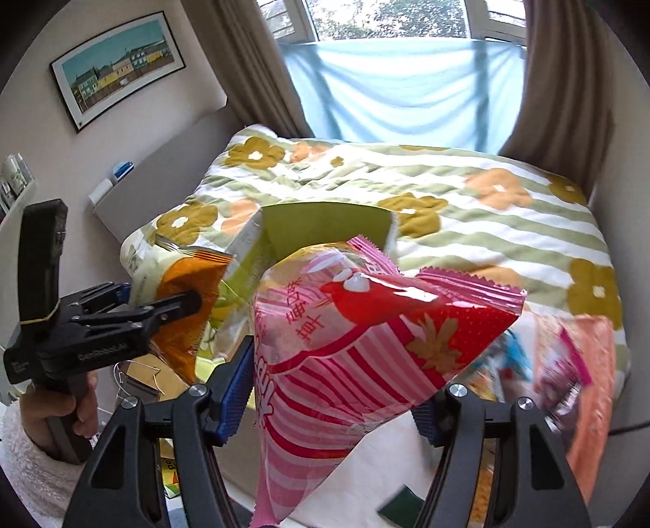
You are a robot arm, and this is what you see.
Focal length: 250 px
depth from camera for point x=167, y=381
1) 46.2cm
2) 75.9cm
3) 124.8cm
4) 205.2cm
2) 75.9cm
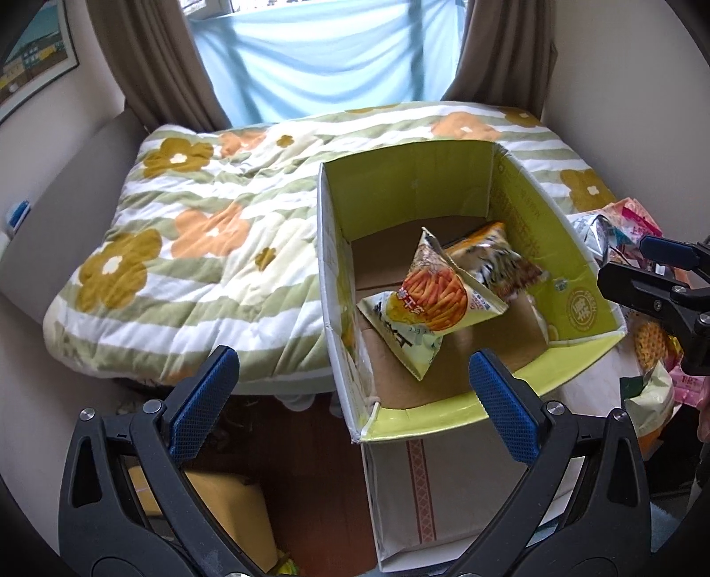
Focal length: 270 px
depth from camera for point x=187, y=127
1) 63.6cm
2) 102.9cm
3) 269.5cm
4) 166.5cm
2) 102.9cm
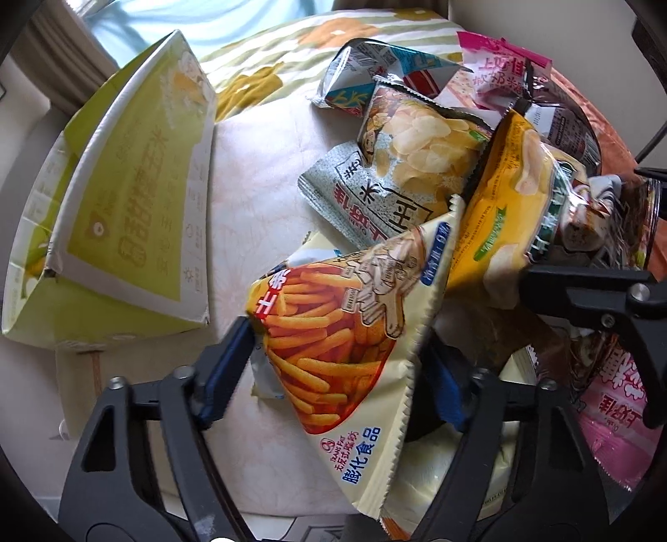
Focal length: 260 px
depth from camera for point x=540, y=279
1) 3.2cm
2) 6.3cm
2) 6.3cm
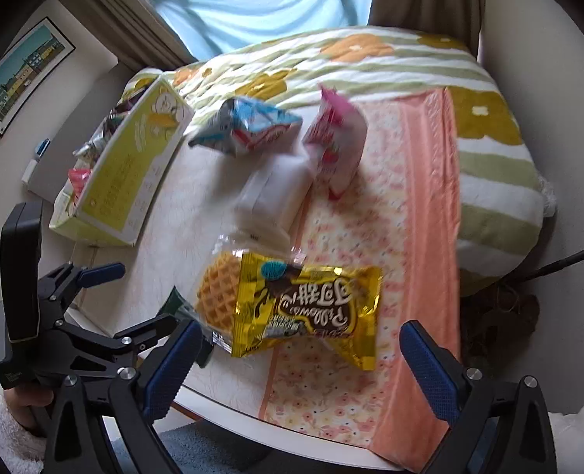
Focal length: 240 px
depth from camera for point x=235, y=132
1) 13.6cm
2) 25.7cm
2) 25.7cm
